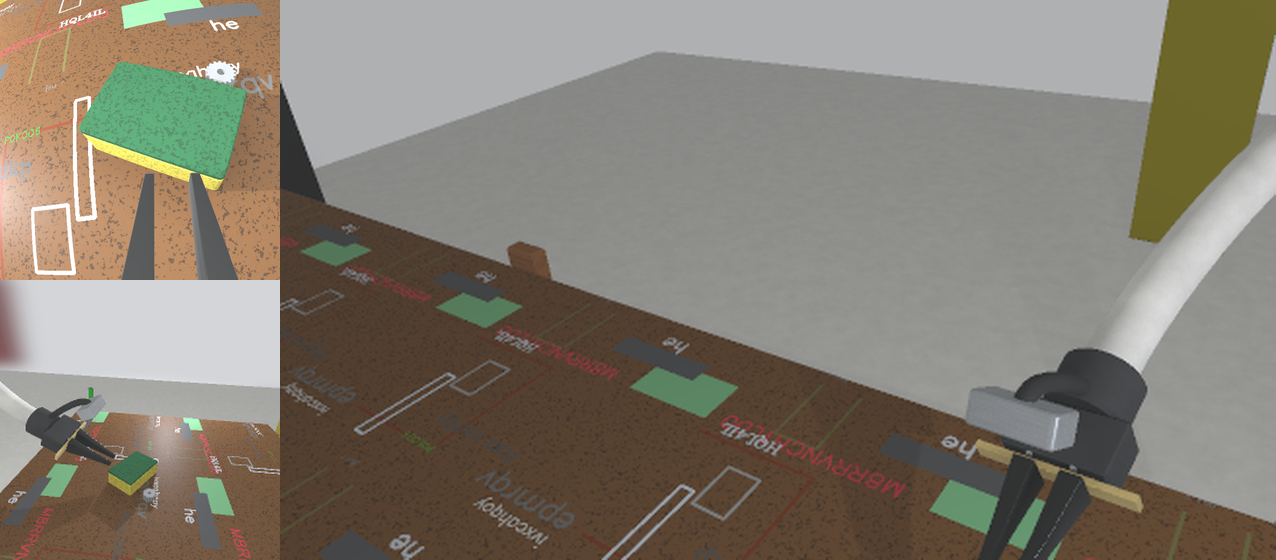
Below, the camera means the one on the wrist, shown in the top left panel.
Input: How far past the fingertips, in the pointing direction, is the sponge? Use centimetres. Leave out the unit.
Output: 3.8
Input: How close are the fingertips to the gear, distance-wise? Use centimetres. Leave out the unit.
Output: 11.6
